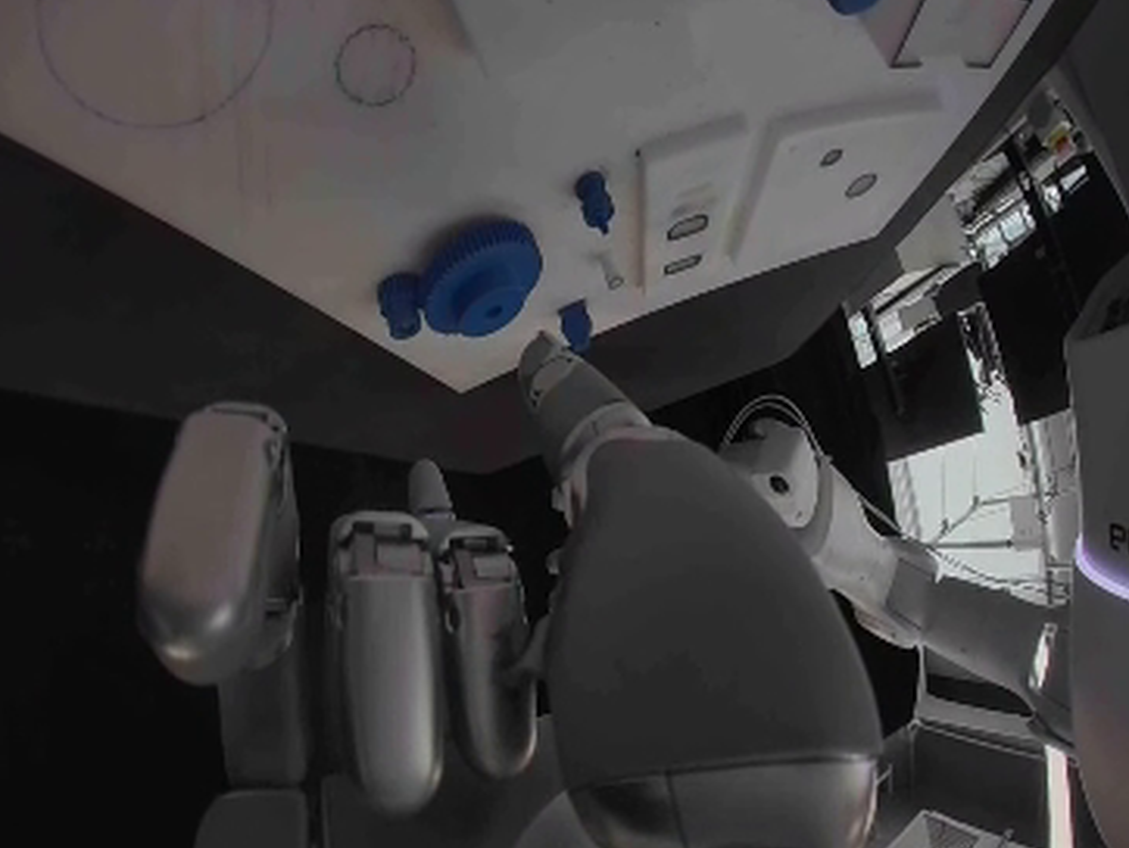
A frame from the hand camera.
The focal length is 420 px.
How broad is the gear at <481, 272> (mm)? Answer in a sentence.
Edge to edge, the gear at <481, 272> spans 60 millimetres.
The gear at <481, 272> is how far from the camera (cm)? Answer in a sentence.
The gear at <481, 272> is at a depth of 18 centimetres.
